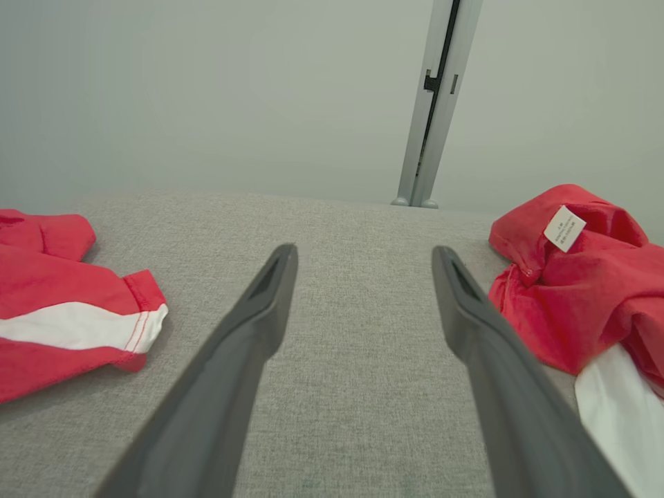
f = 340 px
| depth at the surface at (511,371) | 6 cm. |
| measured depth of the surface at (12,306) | 22 cm. |
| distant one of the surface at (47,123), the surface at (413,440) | The surface at (47,123). |
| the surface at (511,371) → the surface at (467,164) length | 71 cm. |
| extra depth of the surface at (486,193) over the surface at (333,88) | 11 cm. |
